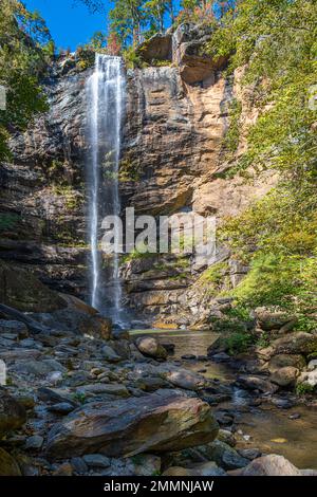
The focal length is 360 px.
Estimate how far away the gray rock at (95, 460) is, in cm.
257.6
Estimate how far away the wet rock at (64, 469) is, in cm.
242.9
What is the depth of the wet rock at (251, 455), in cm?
370.9
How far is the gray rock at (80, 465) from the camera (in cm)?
251.2
